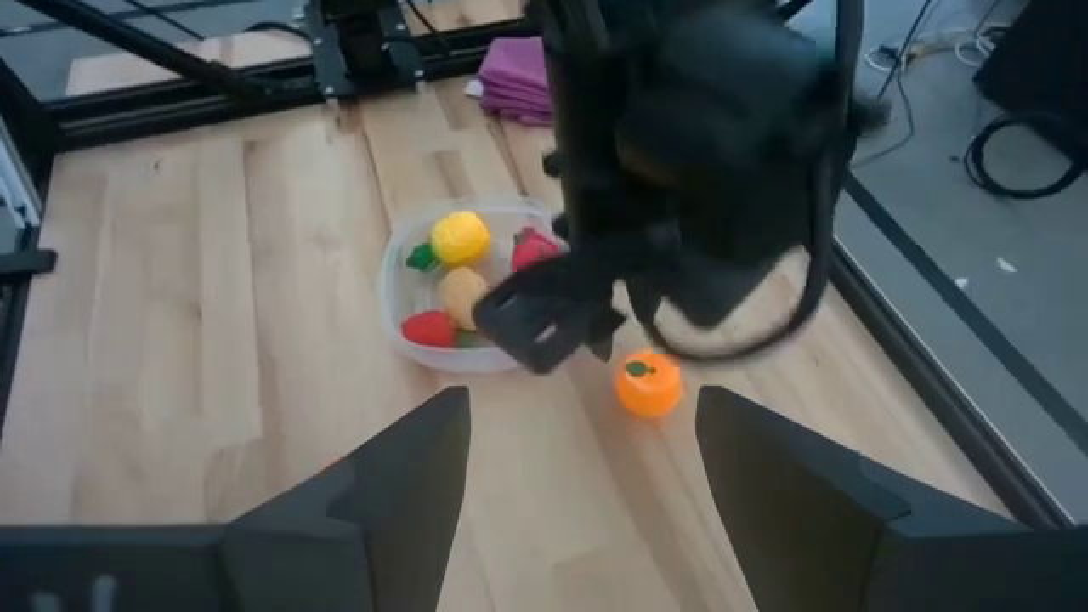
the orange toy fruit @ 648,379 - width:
2.1 inches
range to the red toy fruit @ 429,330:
18.1 inches
